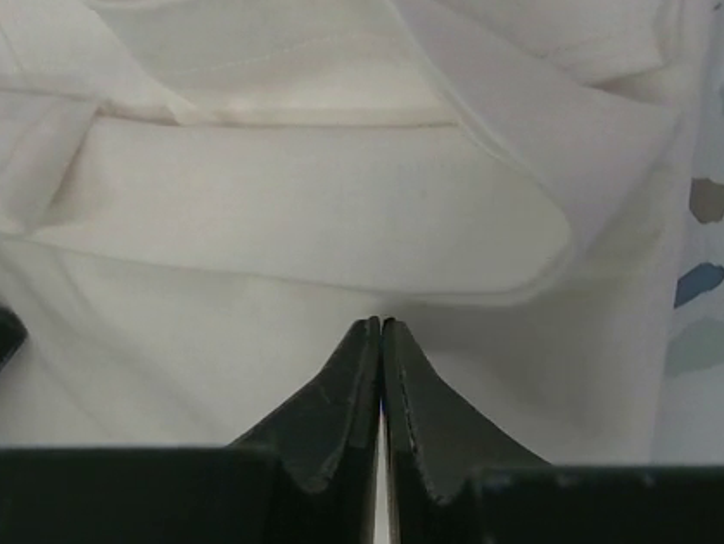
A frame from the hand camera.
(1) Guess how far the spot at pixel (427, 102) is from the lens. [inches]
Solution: about 5.6 in
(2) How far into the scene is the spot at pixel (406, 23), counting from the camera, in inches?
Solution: about 5.3 in
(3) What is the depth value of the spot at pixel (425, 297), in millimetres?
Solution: about 154 mm
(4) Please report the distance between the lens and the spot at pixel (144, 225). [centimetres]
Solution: about 16.9 cm
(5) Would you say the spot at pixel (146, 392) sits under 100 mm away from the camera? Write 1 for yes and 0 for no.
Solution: 0
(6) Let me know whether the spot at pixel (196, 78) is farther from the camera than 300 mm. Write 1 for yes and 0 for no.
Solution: 0
